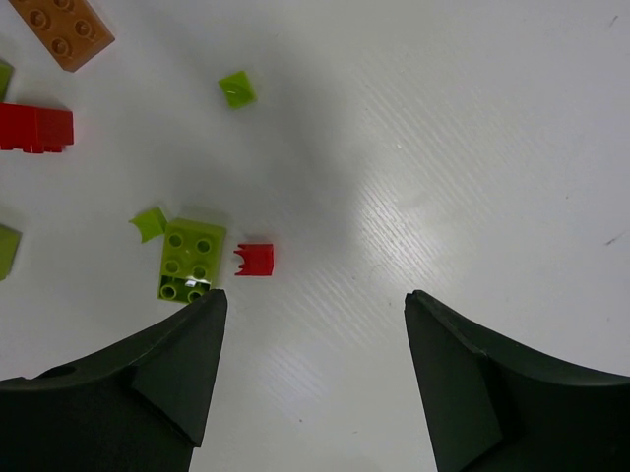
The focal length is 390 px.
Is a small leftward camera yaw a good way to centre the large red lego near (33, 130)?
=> yes
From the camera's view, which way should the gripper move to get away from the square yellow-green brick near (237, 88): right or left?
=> right
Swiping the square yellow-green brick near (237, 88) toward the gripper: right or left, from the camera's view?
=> right
